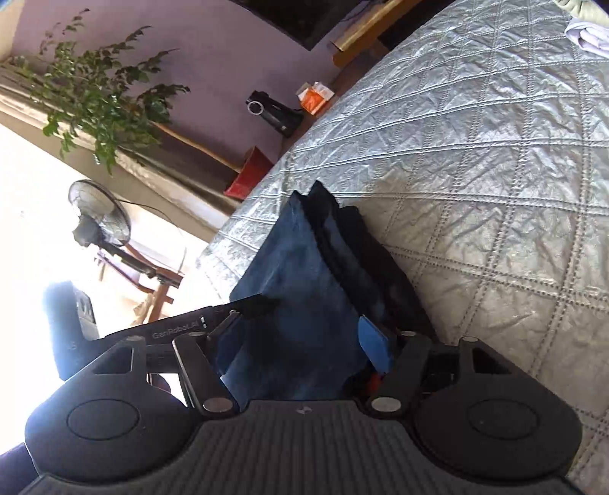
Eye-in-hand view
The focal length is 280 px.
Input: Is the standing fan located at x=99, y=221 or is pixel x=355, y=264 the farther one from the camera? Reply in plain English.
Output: Of the pair the standing fan located at x=99, y=221 and pixel x=355, y=264, the one farther out is the standing fan located at x=99, y=221.
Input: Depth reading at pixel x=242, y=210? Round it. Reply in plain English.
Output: The distance between the lens and pixel x=242, y=210 is 62 centimeters.
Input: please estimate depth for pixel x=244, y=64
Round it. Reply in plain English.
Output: Pixel x=244, y=64 is at a depth of 110 centimeters.
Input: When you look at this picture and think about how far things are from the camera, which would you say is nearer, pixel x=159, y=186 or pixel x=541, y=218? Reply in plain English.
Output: Checking pixel x=159, y=186 against pixel x=541, y=218, the one with less depth is pixel x=541, y=218.
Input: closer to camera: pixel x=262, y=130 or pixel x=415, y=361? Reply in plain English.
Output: Comparing pixel x=262, y=130 and pixel x=415, y=361, the smaller distance from the camera belongs to pixel x=415, y=361.
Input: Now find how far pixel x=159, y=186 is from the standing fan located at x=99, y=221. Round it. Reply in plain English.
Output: The Euclidean distance from the standing fan located at x=99, y=221 to pixel x=159, y=186 measures 35 centimeters.
